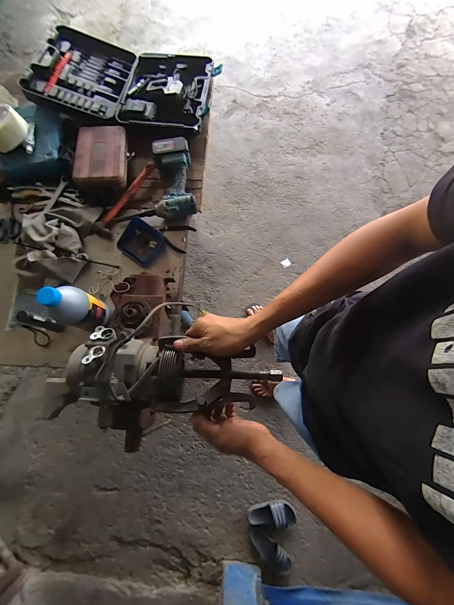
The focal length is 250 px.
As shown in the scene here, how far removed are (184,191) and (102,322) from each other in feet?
1.470

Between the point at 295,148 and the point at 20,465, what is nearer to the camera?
the point at 20,465

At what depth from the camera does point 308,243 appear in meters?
1.558

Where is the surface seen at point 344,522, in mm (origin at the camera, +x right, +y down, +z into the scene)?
(154, 290, 334)

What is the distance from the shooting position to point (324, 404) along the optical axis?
0.427 metres

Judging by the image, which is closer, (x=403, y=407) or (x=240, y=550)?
(x=403, y=407)

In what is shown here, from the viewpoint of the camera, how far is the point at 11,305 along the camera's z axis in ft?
2.350

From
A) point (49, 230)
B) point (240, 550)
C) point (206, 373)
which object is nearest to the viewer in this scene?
point (206, 373)

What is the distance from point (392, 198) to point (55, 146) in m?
1.761

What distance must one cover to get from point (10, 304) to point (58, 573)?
1.332m

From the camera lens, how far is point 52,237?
71.1 cm

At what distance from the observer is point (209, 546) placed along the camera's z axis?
120.8 cm

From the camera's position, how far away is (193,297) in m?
1.505

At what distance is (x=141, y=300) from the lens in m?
0.592

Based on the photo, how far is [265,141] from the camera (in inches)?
66.81

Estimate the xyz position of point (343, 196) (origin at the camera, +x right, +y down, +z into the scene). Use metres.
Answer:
(0.732, -0.667, 1.596)

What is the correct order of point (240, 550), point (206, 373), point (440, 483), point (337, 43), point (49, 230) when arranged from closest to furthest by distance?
point (440, 483)
point (206, 373)
point (49, 230)
point (240, 550)
point (337, 43)

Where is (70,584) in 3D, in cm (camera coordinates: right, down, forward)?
(-71.8, 129.6, 116.4)

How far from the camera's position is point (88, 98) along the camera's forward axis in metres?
0.850

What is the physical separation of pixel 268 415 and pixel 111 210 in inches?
47.00

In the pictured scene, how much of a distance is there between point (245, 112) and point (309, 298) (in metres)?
1.877

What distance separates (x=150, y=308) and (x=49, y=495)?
1326mm

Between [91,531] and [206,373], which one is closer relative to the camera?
[206,373]
